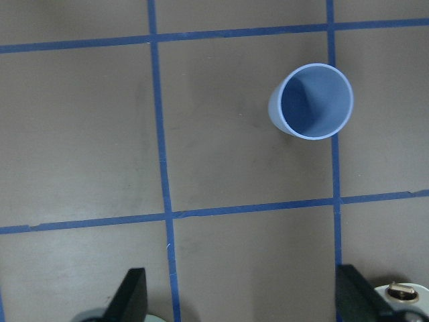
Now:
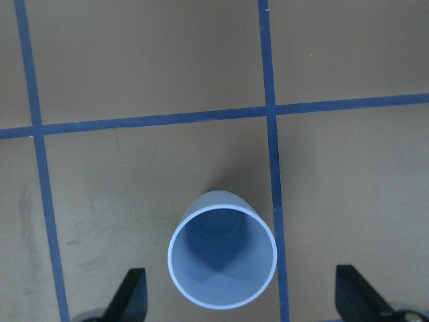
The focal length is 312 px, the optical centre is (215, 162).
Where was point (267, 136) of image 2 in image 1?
[327, 46]
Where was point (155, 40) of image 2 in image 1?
out of view
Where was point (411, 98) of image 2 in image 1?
out of view
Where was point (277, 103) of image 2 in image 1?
[335, 21]
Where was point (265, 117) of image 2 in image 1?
[325, 32]
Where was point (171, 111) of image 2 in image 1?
[255, 25]
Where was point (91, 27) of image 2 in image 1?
out of view
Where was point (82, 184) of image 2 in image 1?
[185, 82]
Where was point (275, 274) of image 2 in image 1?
[331, 157]
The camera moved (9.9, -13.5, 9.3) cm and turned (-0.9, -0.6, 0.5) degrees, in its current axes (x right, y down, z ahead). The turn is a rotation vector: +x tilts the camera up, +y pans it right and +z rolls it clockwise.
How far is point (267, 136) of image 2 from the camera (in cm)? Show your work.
In image 1: (327, 46)
Lens distortion: small
Without the rotation = (327, 46) rotated by (0.9, 0.6, -0.5) degrees = (330, 39)
Shift in y = 39 - 136 = -97 px
Pixels from centre = 39 - 162 = -123 px
Depth = (focal length · move down - pixels from centre · move ahead) / shift = (312 · (-13.5) - (-123) · 9.3) / (-97) = (-4212 - (-1143.9)) / (-97) = -3068.1 / (-97) = 31.6 cm
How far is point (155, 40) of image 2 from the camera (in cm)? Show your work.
In image 1: out of view, so can't triangulate
Depth by eye ≈ 30.1 cm
